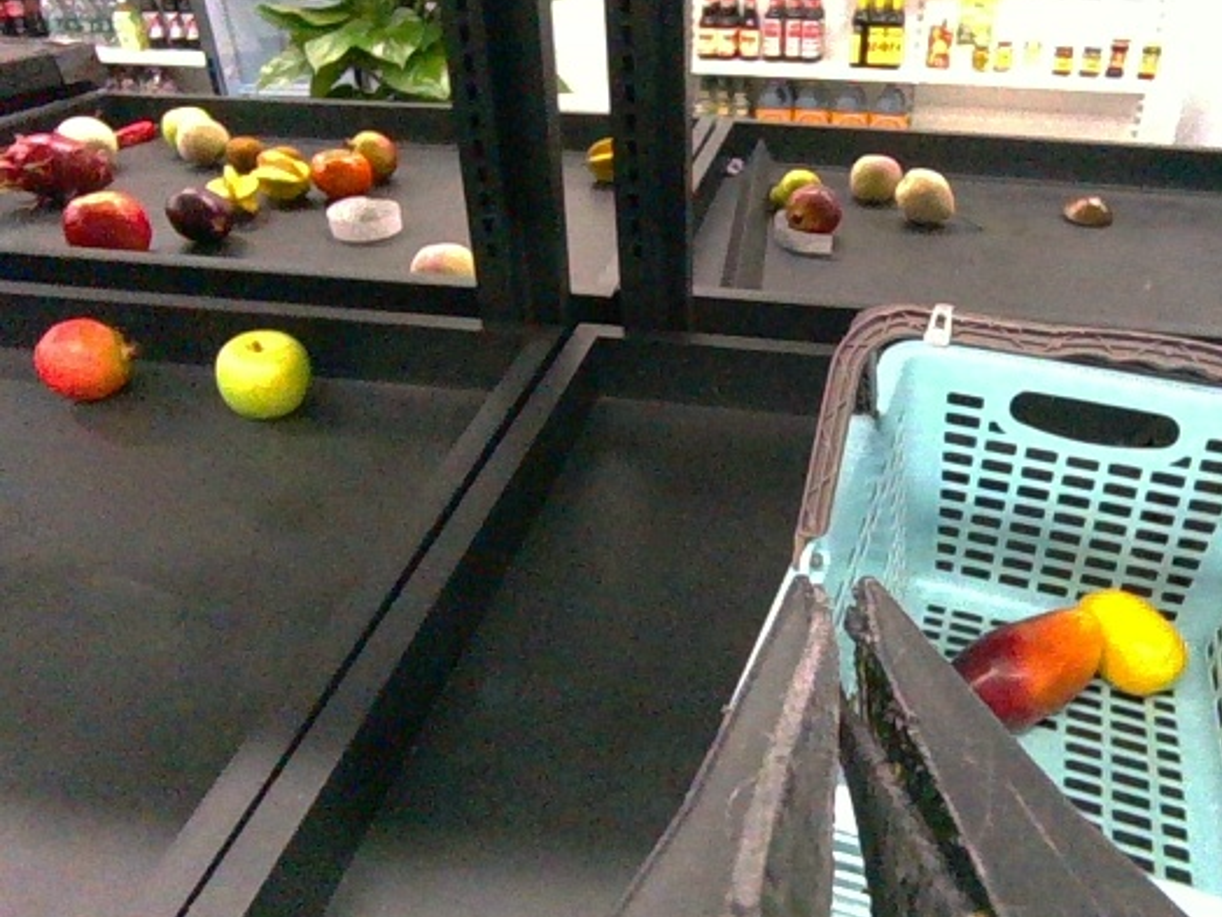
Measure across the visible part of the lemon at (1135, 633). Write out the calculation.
Real span ~ 6.4 cm
Edges: (1124, 594), (1151, 691)
Span in the image = sqrt((1151 - 1124)**2 + (691 - 594)**2) = 101 px
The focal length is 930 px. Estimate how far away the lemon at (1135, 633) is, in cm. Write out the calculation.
Depth = focal length * real span / span in the image = 930 * 6.4 / 101 = 58.9 cm
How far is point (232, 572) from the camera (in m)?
0.720
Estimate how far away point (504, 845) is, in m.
0.528
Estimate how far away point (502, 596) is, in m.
0.705
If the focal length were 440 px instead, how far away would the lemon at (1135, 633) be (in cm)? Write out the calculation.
Depth = focal length * real span / span in the image = 440 * 6.4 / 101 = 27.9 cm
